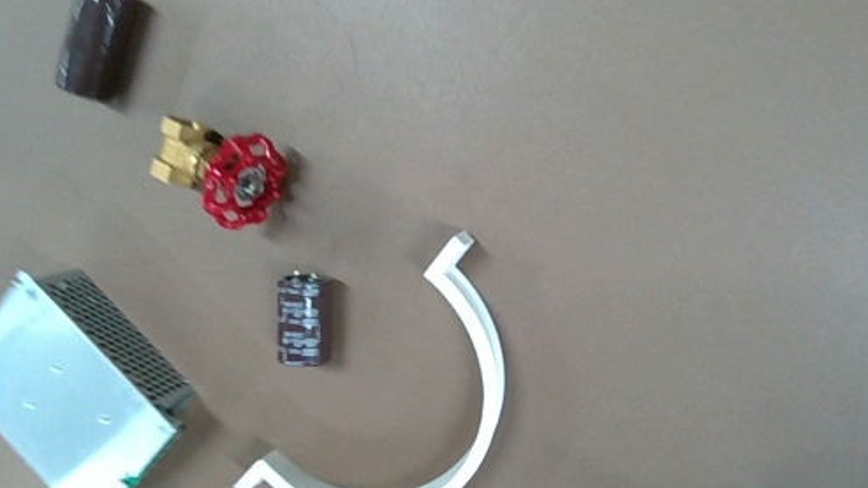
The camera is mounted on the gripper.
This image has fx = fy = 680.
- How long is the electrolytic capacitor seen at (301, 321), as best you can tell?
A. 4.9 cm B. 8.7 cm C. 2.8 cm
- A
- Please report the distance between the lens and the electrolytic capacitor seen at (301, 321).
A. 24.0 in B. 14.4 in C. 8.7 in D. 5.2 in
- B
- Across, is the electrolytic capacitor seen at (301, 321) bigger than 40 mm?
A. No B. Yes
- A
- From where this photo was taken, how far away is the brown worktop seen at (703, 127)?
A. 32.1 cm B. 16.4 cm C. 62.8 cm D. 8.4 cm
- A
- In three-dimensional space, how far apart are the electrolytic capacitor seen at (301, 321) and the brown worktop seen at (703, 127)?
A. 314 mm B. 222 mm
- B
